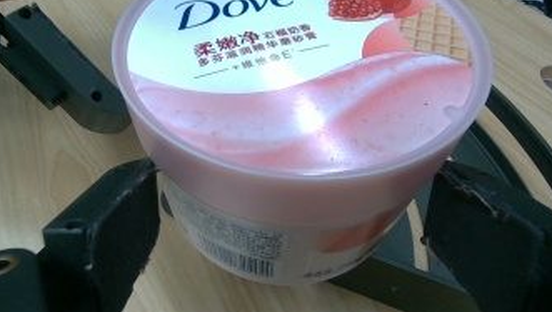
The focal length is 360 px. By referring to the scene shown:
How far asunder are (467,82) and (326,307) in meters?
0.139

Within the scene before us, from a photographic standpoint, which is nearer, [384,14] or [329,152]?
[329,152]

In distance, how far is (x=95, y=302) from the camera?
0.059 meters

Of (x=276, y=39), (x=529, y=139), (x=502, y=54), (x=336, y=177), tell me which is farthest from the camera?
(x=502, y=54)

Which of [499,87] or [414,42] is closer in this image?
[414,42]

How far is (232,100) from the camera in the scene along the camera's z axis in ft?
0.234

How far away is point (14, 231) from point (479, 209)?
21.8 centimetres

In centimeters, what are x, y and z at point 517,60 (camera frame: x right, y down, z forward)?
(21.7, -8.6, 33.9)

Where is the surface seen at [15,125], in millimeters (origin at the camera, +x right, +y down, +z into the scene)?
(-175, -20, 234)

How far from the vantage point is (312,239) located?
3.03 inches

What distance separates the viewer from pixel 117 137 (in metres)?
0.236

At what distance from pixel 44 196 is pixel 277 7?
0.187 m

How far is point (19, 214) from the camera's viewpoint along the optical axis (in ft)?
0.638

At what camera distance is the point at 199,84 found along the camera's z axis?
0.075m

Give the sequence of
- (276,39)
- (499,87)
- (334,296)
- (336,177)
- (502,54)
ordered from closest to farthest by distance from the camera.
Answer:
(336,177) → (276,39) → (334,296) → (499,87) → (502,54)

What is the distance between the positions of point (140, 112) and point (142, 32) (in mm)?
25

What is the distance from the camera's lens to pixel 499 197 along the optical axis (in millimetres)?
75

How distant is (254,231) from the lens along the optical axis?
2.98 inches

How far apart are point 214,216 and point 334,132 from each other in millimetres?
31

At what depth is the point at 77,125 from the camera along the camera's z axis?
0.784 feet

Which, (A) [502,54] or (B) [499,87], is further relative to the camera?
(A) [502,54]

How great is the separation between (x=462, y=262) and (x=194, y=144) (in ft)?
0.208

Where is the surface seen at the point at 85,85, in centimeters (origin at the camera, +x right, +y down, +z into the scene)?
(-7.5, -2.8, 13.9)
